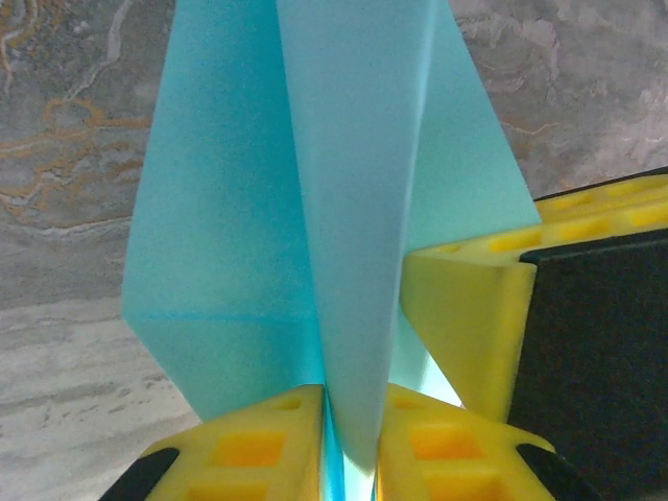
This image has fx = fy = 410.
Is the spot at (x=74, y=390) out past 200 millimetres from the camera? Nope
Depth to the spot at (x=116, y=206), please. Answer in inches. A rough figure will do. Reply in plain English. From the viewpoint of this photo, the spot at (x=116, y=206) is 3 inches away.
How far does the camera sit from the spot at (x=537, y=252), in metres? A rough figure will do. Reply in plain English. The depth of the spot at (x=537, y=252) is 0.07 metres.
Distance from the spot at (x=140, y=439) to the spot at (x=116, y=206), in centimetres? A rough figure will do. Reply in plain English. Between the spot at (x=116, y=206) and the spot at (x=140, y=439), the distance is 5 centimetres.
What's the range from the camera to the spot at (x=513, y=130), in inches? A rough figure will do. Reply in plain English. The spot at (x=513, y=130) has a depth from the camera of 5 inches.
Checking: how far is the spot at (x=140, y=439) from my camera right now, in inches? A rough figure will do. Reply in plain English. The spot at (x=140, y=439) lies at roughly 4 inches from the camera.
